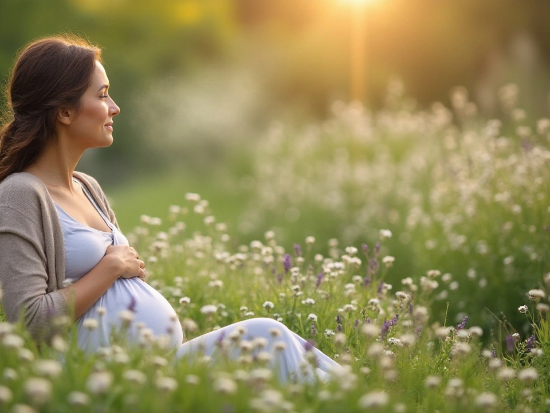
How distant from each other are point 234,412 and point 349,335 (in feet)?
5.48

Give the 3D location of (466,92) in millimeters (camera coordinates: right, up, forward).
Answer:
(4578, 2735, 16051)

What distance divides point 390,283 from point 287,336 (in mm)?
4122

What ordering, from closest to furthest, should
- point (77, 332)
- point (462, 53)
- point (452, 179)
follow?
point (77, 332), point (452, 179), point (462, 53)

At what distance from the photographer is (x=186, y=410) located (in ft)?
6.65

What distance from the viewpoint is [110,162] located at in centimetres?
2243

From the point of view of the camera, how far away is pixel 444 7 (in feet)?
57.2

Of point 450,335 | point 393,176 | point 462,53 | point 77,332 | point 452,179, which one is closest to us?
point 77,332

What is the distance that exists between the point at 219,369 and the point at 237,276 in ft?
7.48

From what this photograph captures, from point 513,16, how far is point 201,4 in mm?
14450

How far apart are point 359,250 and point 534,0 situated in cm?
1202

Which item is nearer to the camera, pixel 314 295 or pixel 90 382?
pixel 90 382

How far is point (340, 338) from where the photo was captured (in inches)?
93.5

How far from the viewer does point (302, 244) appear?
8.20 metres

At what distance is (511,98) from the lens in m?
6.90

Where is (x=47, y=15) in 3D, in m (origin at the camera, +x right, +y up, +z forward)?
(-7.05, 5.92, 20.14)

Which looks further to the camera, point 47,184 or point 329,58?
point 329,58

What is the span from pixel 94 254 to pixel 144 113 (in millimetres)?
18903

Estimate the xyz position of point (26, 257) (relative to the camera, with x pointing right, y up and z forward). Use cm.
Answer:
(-97, -20, 254)

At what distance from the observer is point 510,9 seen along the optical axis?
1699 centimetres

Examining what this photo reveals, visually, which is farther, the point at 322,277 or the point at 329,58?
the point at 329,58

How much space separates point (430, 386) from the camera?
233 centimetres

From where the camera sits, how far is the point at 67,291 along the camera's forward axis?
2.58 meters
